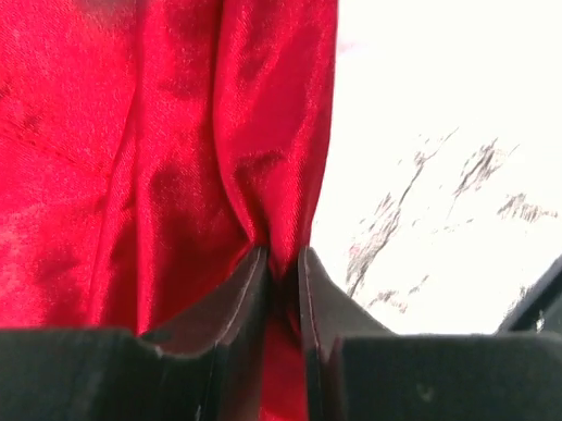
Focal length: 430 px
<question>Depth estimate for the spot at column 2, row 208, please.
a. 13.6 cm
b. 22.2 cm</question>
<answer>a.</answer>
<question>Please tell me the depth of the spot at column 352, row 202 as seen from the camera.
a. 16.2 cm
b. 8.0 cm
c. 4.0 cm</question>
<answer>a.</answer>
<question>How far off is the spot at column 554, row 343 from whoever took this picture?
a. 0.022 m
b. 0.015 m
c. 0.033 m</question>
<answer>c.</answer>
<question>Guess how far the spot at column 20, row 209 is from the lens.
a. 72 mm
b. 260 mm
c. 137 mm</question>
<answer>c.</answer>
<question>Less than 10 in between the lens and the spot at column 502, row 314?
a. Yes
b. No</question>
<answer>a.</answer>
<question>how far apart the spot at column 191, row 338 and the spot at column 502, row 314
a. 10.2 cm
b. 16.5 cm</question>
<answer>b.</answer>
